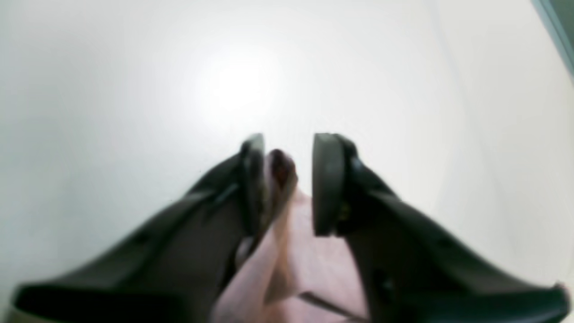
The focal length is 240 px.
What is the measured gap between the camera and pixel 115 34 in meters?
0.131

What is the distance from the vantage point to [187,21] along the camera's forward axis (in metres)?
0.146

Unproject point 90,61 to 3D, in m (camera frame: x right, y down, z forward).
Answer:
(-0.105, -0.054, 0.125)

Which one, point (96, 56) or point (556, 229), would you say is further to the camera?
point (556, 229)

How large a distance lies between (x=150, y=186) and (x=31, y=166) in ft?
0.169

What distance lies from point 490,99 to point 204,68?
311mm

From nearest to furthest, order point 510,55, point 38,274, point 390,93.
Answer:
point 38,274 → point 390,93 → point 510,55

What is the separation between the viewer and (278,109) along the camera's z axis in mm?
167

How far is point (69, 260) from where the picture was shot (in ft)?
0.381

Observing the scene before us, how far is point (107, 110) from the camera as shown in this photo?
127mm

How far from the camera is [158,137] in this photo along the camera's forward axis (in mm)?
136

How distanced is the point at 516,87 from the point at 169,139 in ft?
1.334

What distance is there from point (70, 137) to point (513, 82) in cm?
44.5

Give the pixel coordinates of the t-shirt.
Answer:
(282, 170)

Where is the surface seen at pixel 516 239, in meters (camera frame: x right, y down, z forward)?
(0.268, 0.090, 0.286)

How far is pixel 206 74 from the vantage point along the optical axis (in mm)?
149

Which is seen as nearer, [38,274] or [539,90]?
[38,274]

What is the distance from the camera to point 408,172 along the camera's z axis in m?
0.213
